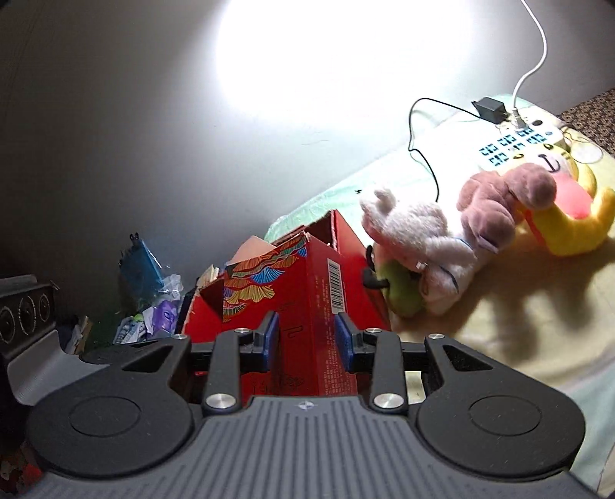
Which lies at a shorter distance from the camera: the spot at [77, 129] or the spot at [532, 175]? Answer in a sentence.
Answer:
Comparing the spot at [77, 129] and the spot at [532, 175], the smaller distance from the camera belongs to the spot at [532, 175].
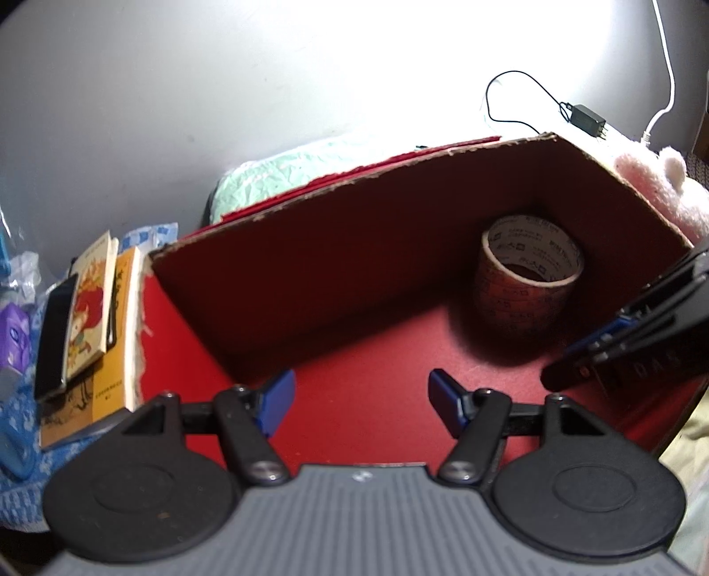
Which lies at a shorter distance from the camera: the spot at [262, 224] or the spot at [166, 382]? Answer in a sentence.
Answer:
Comparing the spot at [262, 224] and the spot at [166, 382], the smaller distance from the camera belongs to the spot at [166, 382].
